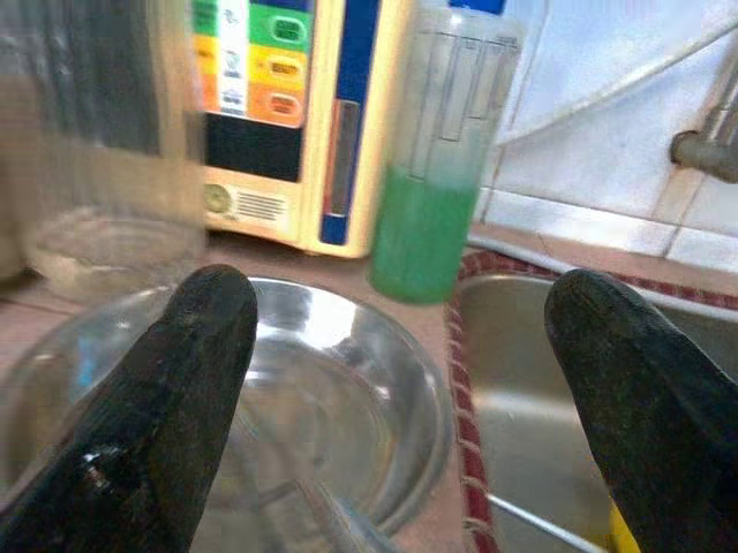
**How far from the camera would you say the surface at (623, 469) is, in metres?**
0.075 metres

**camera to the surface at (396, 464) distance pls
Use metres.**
0.195 metres

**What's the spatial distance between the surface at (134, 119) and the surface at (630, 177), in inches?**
16.8 inches

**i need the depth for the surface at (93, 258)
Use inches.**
9.4 inches

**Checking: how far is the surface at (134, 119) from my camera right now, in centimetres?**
22.8 centimetres

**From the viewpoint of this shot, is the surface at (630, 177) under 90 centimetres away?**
Yes

